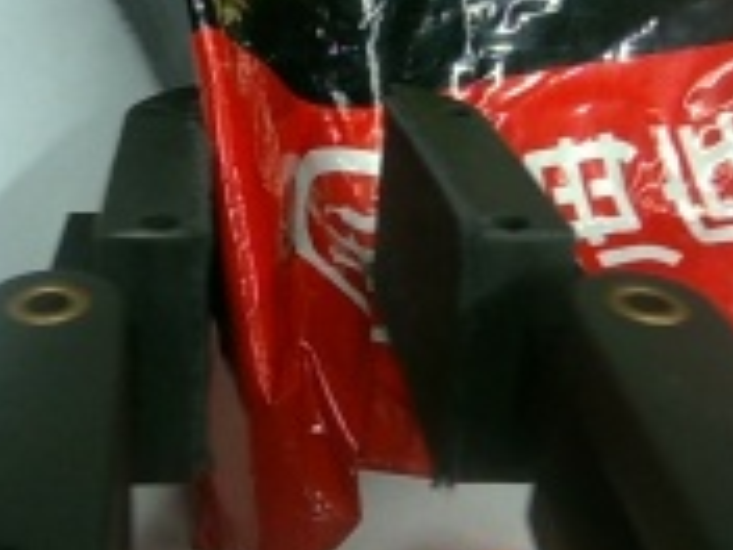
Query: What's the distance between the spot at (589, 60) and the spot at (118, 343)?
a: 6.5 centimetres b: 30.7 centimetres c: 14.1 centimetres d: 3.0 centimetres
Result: a
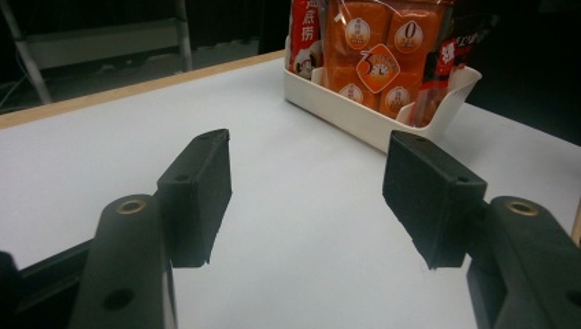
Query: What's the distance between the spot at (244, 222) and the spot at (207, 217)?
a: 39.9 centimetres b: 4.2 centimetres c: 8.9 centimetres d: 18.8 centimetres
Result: d
